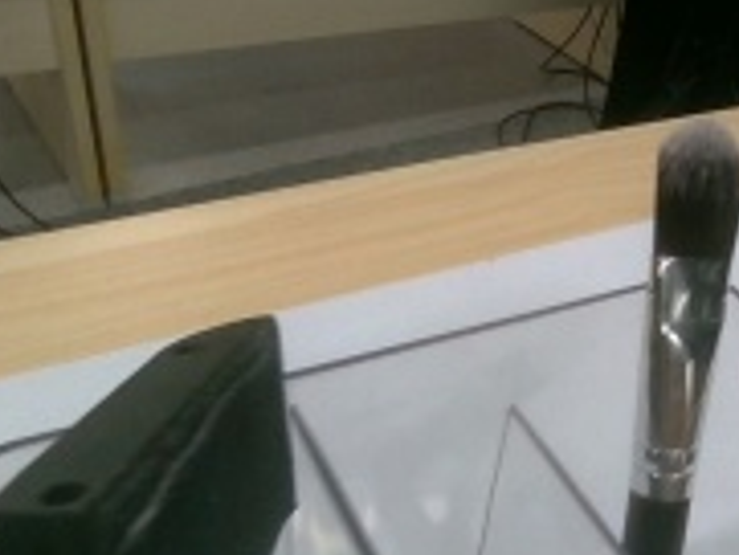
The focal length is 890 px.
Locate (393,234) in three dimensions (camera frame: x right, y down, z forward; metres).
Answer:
(0.012, -0.018, 0.380)

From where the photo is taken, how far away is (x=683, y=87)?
139.0 cm

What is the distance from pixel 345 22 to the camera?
5.053ft

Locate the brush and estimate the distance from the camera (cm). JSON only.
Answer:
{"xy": [683, 369], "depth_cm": 15.0}

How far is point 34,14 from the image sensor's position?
51.33 inches

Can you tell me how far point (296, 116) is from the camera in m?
1.787

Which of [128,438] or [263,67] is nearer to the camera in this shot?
[128,438]

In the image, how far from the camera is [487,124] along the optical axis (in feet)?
6.011

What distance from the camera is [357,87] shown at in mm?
1903

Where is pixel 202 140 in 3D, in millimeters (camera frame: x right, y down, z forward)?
(-292, -248, 1715)

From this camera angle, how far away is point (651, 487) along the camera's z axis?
15.6cm

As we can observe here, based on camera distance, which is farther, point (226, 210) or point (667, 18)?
point (667, 18)

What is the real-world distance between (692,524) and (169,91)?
1.786 meters

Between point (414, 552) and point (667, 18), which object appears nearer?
point (414, 552)

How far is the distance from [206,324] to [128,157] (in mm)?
1371

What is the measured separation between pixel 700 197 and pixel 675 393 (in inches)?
1.38

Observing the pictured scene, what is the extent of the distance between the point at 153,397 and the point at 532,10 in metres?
1.748

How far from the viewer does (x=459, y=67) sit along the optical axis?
6.646 ft
